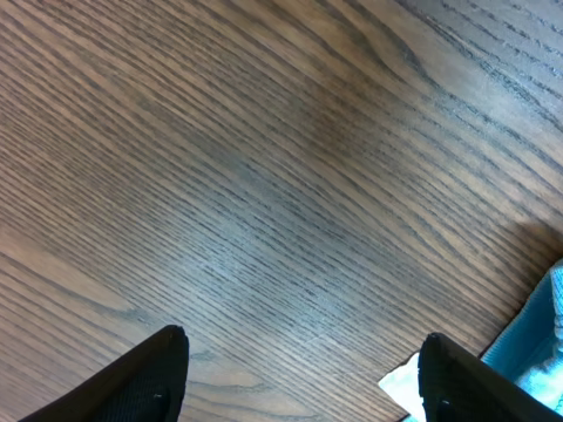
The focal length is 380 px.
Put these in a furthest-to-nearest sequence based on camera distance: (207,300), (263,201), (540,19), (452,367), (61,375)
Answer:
1. (61,375)
2. (207,300)
3. (263,201)
4. (540,19)
5. (452,367)

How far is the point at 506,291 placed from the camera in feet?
0.462

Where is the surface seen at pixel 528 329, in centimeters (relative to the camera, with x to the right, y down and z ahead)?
(9.5, 4.6, 14.0)

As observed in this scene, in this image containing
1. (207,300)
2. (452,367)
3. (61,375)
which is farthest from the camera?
(61,375)

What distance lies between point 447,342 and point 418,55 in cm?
8.9

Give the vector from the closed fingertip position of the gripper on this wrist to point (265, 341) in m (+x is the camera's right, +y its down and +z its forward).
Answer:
(-0.012, 0.025, 0.077)

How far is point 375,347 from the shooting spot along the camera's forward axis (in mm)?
161

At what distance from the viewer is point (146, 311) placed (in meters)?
0.180

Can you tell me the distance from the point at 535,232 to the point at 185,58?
0.458 ft

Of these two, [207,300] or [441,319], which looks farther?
[207,300]

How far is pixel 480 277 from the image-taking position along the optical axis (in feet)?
0.463

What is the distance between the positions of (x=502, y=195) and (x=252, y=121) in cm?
9.3

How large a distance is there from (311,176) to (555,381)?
116 mm

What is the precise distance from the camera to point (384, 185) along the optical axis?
5.39 inches

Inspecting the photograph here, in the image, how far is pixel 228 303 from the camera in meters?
0.169

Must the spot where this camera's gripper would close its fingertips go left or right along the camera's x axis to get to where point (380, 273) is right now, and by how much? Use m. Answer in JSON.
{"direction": "right", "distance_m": 0.034}

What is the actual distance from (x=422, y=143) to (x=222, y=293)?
0.103 m

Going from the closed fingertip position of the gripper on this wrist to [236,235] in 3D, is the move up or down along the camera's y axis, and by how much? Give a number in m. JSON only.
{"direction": "up", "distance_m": 0.024}

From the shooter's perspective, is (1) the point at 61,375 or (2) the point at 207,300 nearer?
(2) the point at 207,300

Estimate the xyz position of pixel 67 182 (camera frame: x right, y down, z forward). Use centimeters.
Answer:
(-8.9, -1.2, 16.4)

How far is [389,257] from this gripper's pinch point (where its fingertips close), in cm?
6.5

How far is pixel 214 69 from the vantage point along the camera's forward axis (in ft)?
0.444

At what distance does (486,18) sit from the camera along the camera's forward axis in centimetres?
11.2

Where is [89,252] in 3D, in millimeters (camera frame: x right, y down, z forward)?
(-85, 19, 174)

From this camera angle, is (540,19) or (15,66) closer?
(540,19)

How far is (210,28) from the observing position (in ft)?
0.429

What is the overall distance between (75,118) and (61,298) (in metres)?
0.088
